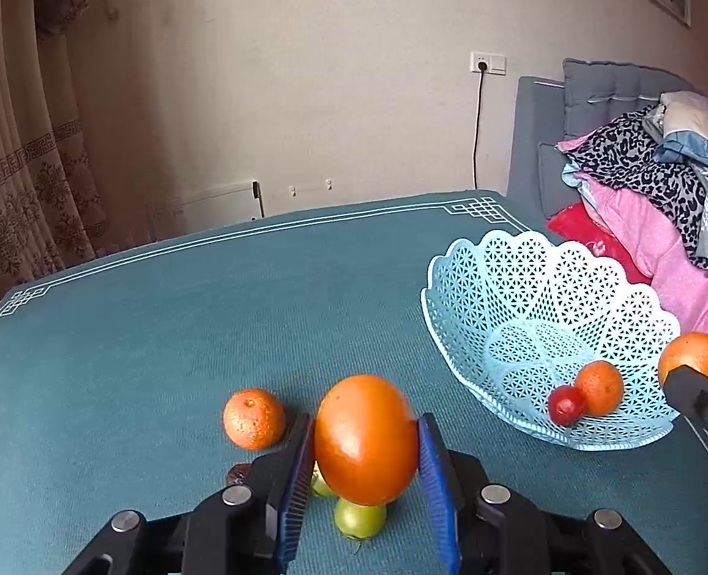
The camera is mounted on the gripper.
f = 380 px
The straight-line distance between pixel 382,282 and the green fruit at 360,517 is 233 millimetres.
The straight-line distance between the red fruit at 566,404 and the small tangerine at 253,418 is 200 millimetres.
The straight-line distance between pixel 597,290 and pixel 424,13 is 1343 millimetres.
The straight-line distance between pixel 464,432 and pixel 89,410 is 291 millimetres.
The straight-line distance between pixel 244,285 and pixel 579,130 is 1612 millimetres.
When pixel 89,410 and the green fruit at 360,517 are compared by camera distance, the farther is pixel 89,410.
